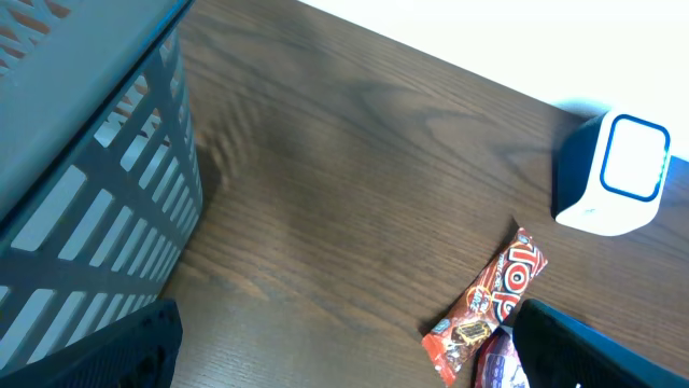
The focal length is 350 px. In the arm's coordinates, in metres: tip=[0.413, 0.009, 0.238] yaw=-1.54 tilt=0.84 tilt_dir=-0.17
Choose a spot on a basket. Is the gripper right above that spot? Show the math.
Basket: at (101, 182)
Spot straight below the gripper: (284, 323)
Gap right in the image ≈ -0.089 m
Gap up in the image ≈ 0.050 m
Image right, in the arm's axes = (cos(yaw), sin(yaw)) = (cos(-1.54), sin(-1.54)) = (0.031, -1.000)
Image up, in the arm's axes = (-sin(yaw), cos(yaw)) = (1.000, 0.031)
Move = gap right · image right + gap up · image up = -0.089 · (0.031, -1.000) + 0.050 · (1.000, 0.031) = (0.047, 0.091) m
New position = tip + move = (0.413, 0.009) + (0.047, 0.091) = (0.460, 0.100) m
Length of the move = √(0.047² + 0.091²) = 0.102 m
Lined up (within 0.02 m)? 0.102 ≥ 0.02, so no
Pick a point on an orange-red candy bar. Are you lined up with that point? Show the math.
Orange-red candy bar: at (489, 300)
Spot straight below the gripper: (284, 323)
Gap right in the image ≈ 0.198 m
Gap up in the image ≈ 0.024 m
Image right, in the arm's axes = (cos(yaw), sin(yaw)) = (cos(-1.54), sin(-1.54)) = (0.031, -1.000)
Image up, in the arm's axes = (-sin(yaw), cos(yaw)) = (1.000, 0.031)
Move = gap right · image right + gap up · image up = 0.198 · (0.031, -1.000) + 0.024 · (1.000, 0.031) = (0.030, -0.197) m
New position = tip + move = (0.413, 0.009) + (0.030, -0.197) = (0.443, -0.188) m
Length of the move = √(0.030² + (-0.197)²) = 0.199 m
Lined up (within 0.02 m)? 0.199 ≥ 0.02, so no
